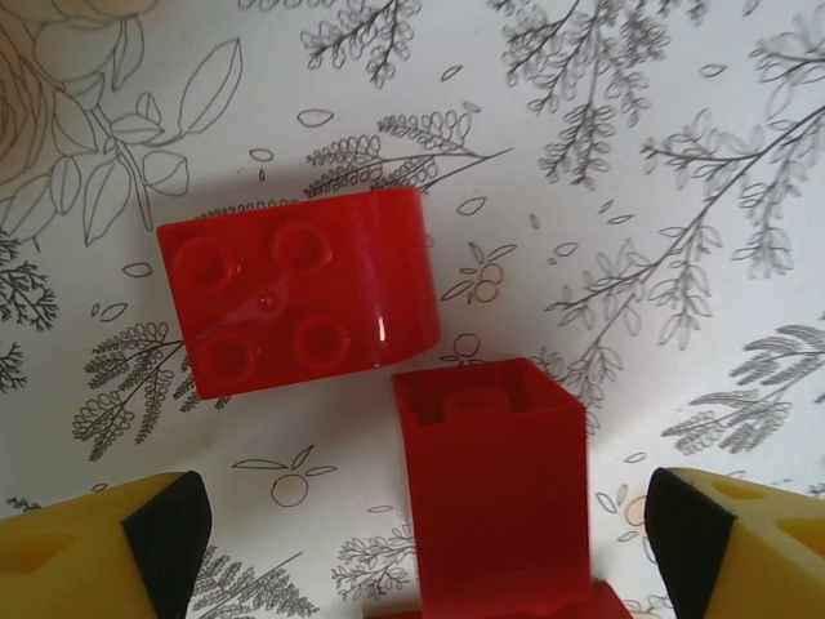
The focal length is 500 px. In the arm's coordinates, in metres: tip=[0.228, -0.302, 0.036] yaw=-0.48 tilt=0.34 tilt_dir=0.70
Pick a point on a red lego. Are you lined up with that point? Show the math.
Red lego: at (307, 290)
Spot straight below the gripper: (426, 494)
Offset right in the image ≈ -0.020 m
Offset up in the image ≈ 0.038 m
Image right, in the arm's axes = (cos(yaw), sin(yaw)) = (cos(-0.48), sin(-0.48)) = (0.887, -0.462)
Image up, in the arm's axes = (-sin(yaw), cos(yaw)) = (0.462, 0.887)
Move = offset right * image right + offset up * image up = -0.020 * (0.887, -0.462) + 0.038 * (0.462, 0.887) = (0.000, 0.043) m
Goal = tip + move = (0.228, -0.302) + (0.000, 0.043) = (0.228, -0.259) m
Length of the move = sqrt(0.000^2 + 0.043^2) = 0.043 m
Lined up (within 0.02 m)? 0.043 >= 0.02, so no
